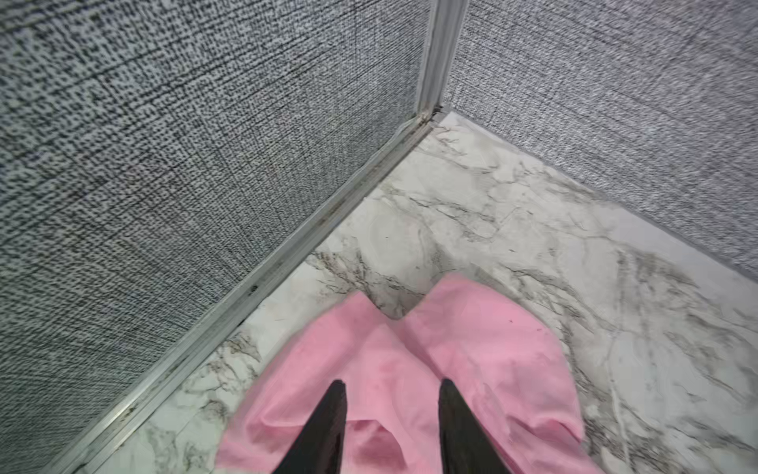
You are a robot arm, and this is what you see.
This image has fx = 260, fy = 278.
> I need to line up with the pale dusty-pink cloth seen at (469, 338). How far sideways?
[A] 81 millimeters left
[B] 81 millimeters right
[B] 81 millimeters right
> Determine if the end effector, advanced 200 millimeters along its pointing direction, would still be short of the pale dusty-pink cloth.
[A] Yes
[B] No
[B] No
